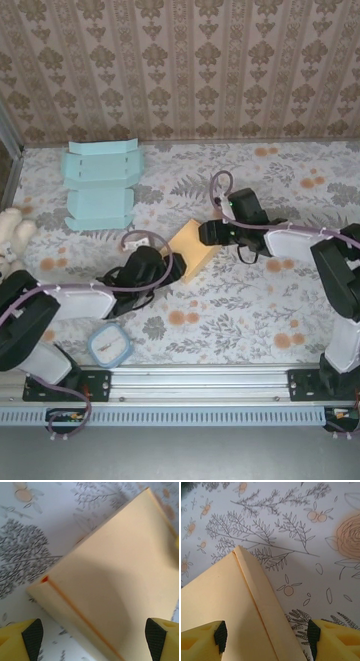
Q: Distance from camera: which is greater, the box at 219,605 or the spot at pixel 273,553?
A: the spot at pixel 273,553
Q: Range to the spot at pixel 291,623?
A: 129 millimeters
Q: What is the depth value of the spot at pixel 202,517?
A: 206 millimeters
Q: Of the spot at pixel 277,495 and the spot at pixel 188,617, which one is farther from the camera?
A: the spot at pixel 277,495
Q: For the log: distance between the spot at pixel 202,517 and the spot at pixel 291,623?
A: 187 millimeters
